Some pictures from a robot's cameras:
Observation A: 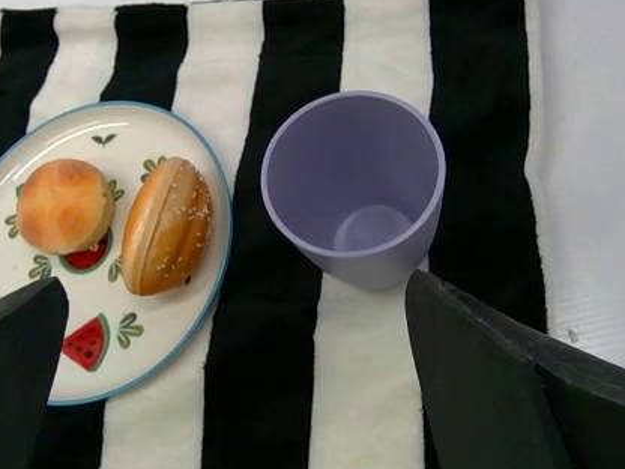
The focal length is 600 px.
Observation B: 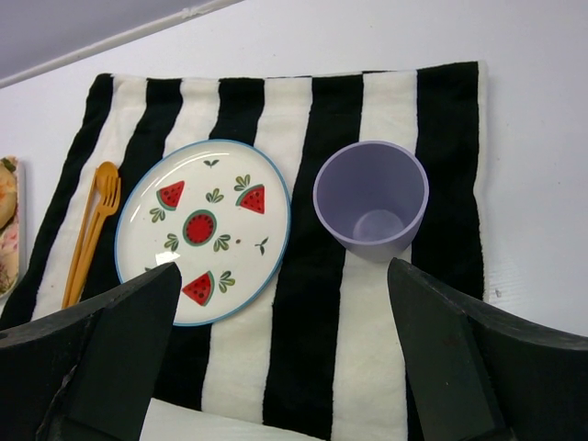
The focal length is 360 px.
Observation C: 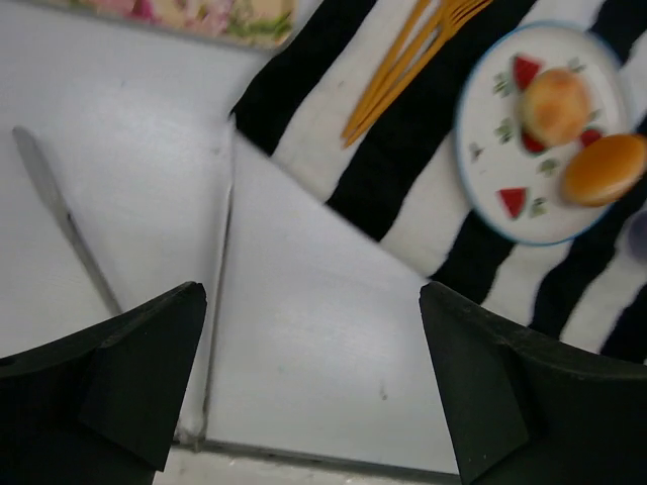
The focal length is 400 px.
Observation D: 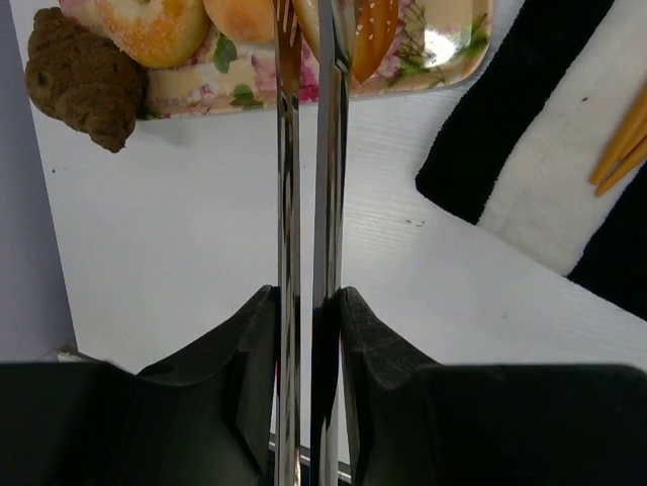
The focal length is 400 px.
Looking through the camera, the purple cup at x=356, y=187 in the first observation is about 33.3 centimeters away.
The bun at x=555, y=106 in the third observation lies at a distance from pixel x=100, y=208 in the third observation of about 38.5 centimeters.
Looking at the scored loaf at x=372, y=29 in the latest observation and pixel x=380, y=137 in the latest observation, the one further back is pixel x=380, y=137 in the latest observation.
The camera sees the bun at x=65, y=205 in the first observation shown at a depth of 35.2 centimeters.
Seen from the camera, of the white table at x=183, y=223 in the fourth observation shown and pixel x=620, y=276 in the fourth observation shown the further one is the white table at x=183, y=223 in the fourth observation shown.
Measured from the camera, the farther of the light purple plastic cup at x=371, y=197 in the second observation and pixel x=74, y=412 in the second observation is the light purple plastic cup at x=371, y=197 in the second observation.
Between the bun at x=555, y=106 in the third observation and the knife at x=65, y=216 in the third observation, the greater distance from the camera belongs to the bun.
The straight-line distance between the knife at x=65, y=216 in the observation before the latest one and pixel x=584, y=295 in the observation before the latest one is 49.8 centimeters.
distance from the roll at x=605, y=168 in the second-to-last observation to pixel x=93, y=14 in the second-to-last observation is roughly 43.8 centimeters
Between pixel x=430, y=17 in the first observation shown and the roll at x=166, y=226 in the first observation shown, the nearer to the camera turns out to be the roll at x=166, y=226 in the first observation shown.
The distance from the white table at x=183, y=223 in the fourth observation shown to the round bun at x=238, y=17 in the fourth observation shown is 17.7 centimeters.
